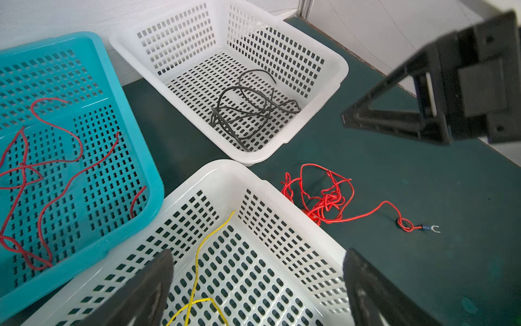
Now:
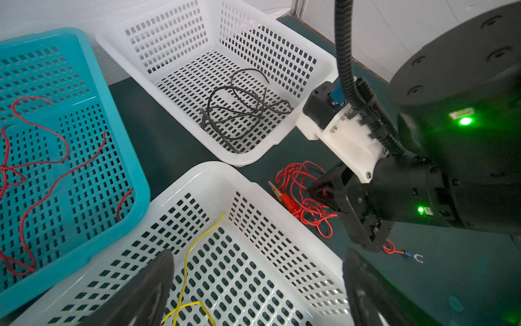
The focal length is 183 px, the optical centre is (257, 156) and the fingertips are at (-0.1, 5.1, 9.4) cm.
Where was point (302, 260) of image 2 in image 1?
[313, 258]
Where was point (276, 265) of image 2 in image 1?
[285, 263]
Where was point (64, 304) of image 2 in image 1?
[83, 296]
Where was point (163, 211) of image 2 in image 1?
[176, 207]
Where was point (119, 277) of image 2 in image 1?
[134, 271]
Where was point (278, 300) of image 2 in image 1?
[288, 298]
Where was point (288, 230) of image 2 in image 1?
[299, 227]
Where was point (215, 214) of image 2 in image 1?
[224, 212]
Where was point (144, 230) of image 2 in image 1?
[158, 226]
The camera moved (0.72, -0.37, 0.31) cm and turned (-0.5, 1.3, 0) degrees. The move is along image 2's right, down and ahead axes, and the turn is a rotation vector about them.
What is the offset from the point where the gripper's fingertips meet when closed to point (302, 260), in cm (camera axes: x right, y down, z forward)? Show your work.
Match in image 1: (313, 258)
Lens distortion: small
Corrected for the turn = (313, 258) rotated by (0.5, -1.3, 0) degrees = (308, 255)
Disparity in x = 308 - 302 = 6 px, too small to triangulate
Depth: about 19.1 cm
Right of the camera: about 4.8 cm
Down from the camera: about 10.2 cm
From the fingertips = (right, down, depth) - fingertips = (4.8, 10.2, 19.1) - (-0.1, 5.1, 9.4) = (4.9, 5.1, 9.7) cm
Between the fingers? no
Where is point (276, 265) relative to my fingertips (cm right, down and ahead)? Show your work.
Match in image 1: (285, 263)
Lens distortion: small
Corrected for the turn = (285, 263) rotated by (0.5, -1.3, 0) degrees = (281, 261)
Disparity in x = 281 - 276 = 5 px, too small to triangulate
Depth: about 23.9 cm
Right of the camera: about 2.5 cm
Down from the camera: about 13.3 cm
From the fingertips = (right, down, depth) - fingertips = (2.5, 13.3, 23.9) - (-0.1, 5.1, 9.4) = (2.6, 8.2, 14.5) cm
Between the fingers? no
